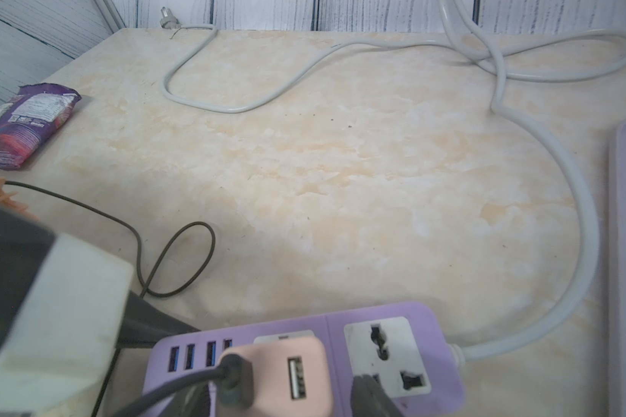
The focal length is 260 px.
Prompt: Were the lavender power strip at column 441, row 400 dragged directly away from the gripper, would it drift right or left in this view?
Response: Right

Prompt: Is the list [the lavender power strip at column 441, row 400, the beige-pink plug at column 292, row 384] already sorted by image x from largest to smallest, with x growing rightward?
Response: Yes

